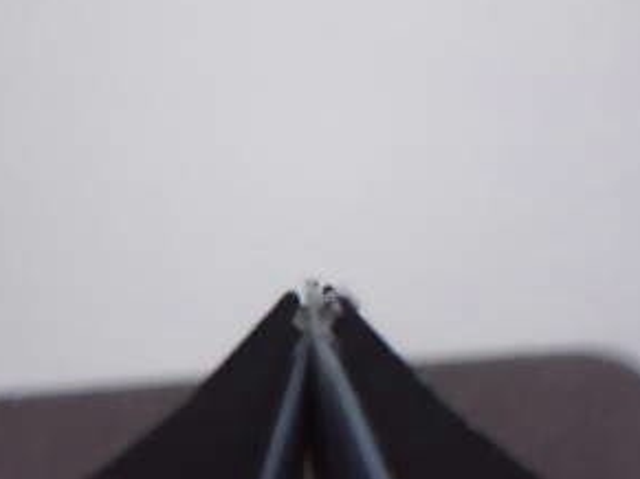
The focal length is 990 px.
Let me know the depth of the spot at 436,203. Approx. 87.3 centimetres.
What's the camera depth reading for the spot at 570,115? Approx. 85.9 centimetres.
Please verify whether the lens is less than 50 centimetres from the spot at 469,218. Nope.
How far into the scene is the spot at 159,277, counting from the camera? Approx. 87.2 centimetres.
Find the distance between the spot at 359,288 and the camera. Approx. 89.4 centimetres.
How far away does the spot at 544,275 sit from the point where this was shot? Approx. 91.2 centimetres.
